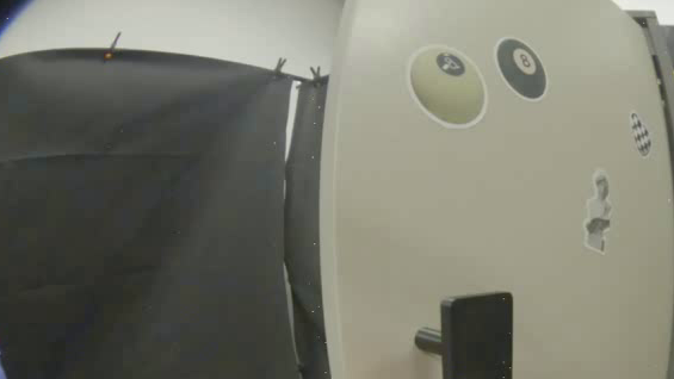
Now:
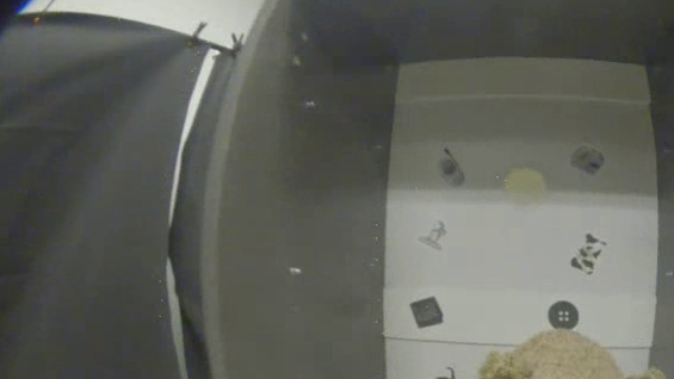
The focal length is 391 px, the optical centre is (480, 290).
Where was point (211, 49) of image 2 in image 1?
[294, 81]
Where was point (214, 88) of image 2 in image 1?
[304, 114]
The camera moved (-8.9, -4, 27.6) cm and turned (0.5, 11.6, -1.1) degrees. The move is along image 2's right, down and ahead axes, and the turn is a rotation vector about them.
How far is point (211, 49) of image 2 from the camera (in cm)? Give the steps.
Same point in image 1: (294, 81)
Lens distortion: too large to triangulate
Estimated depth ≈ 74.8 cm
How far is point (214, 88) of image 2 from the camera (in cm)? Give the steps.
Same point in image 1: (304, 114)
Lens distortion: too large to triangulate
Estimated depth ≈ 77.0 cm
